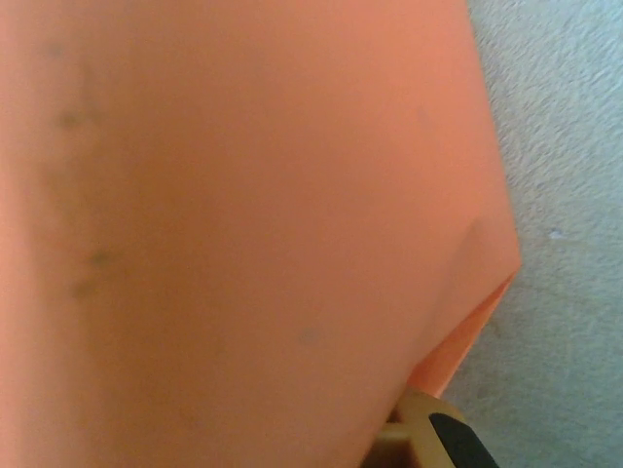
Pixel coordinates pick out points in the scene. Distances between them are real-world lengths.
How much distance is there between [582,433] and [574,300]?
24 mm

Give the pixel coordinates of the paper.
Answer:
(243,195)

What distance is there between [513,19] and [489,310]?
2.00 inches

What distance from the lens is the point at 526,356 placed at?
70 millimetres

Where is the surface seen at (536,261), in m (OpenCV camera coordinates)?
(0.039, 0.005, 0.066)

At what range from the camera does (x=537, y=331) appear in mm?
68

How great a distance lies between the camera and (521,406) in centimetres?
7.2

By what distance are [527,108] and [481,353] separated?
4.6 centimetres

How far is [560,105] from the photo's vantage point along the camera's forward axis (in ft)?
0.197

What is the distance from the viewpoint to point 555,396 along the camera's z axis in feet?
0.222

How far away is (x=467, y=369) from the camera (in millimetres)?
78

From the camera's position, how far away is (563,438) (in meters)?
0.068

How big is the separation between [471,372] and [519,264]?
0.083ft

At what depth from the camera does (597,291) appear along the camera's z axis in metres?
0.061

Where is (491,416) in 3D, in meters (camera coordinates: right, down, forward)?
(0.037, 0.037, 0.077)

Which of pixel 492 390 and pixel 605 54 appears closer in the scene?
pixel 605 54
